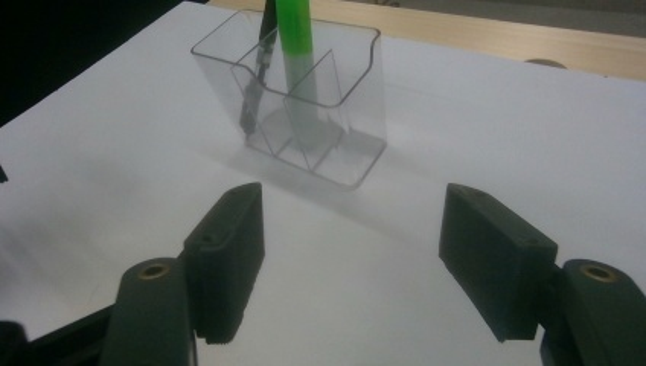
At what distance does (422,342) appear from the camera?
191 mm

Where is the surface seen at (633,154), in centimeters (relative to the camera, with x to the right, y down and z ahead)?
(22.1, -2.0, 23.4)

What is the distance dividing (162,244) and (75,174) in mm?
160

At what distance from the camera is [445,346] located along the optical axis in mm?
187

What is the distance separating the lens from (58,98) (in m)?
0.45

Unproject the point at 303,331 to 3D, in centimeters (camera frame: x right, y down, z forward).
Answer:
(-1.2, 9.3, 20.8)

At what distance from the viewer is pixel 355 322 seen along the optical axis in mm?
205

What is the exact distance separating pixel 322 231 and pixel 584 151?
0.667ft

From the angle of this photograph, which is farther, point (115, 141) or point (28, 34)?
point (28, 34)

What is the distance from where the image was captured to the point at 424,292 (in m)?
0.21

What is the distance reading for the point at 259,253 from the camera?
0.09m

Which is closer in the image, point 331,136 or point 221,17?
point 331,136

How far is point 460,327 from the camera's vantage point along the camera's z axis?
0.19 metres

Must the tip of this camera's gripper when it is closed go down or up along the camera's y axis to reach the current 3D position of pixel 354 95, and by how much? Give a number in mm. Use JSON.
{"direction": "up", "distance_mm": 61}

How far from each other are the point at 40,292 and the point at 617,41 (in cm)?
57.9

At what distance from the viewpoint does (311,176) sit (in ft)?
0.93

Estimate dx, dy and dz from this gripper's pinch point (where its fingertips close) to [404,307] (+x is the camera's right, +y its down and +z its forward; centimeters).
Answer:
(4.2, 7.0, 9.2)

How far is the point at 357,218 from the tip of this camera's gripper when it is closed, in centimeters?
13.9

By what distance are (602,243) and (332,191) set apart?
180 millimetres

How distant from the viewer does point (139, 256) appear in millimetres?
266

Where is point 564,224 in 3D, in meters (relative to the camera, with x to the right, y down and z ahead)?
(0.158, 0.027, 0.215)

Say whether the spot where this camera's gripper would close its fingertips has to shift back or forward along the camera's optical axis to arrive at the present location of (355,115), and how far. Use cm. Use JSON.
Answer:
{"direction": "forward", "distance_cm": 10.5}

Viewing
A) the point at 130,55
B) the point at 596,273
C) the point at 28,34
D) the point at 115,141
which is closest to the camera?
the point at 596,273

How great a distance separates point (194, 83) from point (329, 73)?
0.23m

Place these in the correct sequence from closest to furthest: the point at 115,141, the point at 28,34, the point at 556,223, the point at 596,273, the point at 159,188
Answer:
the point at 596,273 → the point at 556,223 → the point at 159,188 → the point at 115,141 → the point at 28,34

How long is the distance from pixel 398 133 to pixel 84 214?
298 mm

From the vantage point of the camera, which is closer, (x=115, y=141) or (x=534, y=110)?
(x=534, y=110)
